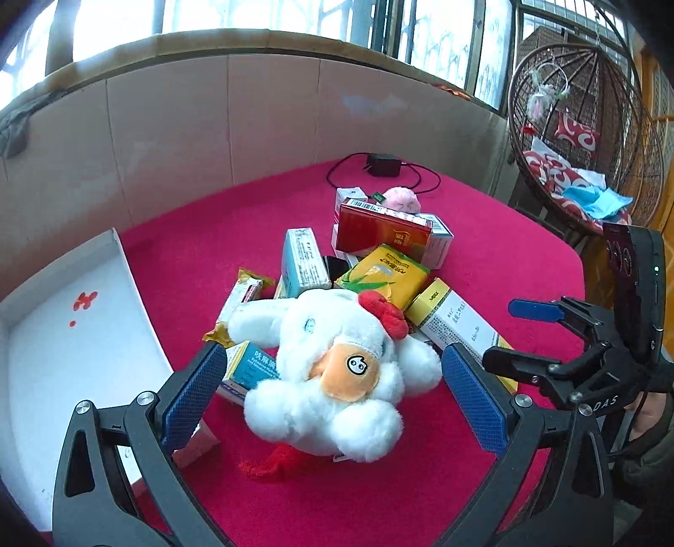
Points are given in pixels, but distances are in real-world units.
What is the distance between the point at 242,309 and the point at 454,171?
1.36 meters

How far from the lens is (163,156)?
314 mm

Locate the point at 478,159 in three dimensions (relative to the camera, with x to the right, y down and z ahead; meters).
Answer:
(0.952, -0.770, 1.394)

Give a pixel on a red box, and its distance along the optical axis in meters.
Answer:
(383, 231), 0.234 meters

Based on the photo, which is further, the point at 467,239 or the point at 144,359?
the point at 467,239

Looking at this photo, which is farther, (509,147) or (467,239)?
(509,147)

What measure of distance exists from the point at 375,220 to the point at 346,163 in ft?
1.33

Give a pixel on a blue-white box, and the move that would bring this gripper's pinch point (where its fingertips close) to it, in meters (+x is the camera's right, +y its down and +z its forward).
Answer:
[301, 261], offset (-0.025, -0.047, 0.072)

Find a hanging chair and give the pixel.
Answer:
[581, 139]

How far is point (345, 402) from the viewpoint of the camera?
9.5 cm

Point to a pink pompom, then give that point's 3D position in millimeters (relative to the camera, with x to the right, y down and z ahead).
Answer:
[402,200], at (83, -92, 298)

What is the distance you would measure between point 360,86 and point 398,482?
2.308ft

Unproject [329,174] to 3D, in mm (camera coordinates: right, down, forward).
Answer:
(-8, -211, 511)

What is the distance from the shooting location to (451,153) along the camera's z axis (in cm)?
104.1

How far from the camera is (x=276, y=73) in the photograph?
0.36m

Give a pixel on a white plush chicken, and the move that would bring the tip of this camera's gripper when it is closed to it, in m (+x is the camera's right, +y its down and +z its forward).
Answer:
(337, 370), offset (0.002, 0.003, -0.032)

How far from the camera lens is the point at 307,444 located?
0.301 feet

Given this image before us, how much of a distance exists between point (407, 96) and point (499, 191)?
1614 mm

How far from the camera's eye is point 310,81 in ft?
1.36

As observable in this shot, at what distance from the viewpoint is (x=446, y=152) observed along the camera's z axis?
1.01m

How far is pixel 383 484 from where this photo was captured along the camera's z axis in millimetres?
133

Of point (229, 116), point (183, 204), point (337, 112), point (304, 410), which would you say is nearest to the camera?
point (304, 410)

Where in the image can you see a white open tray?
(63, 336)
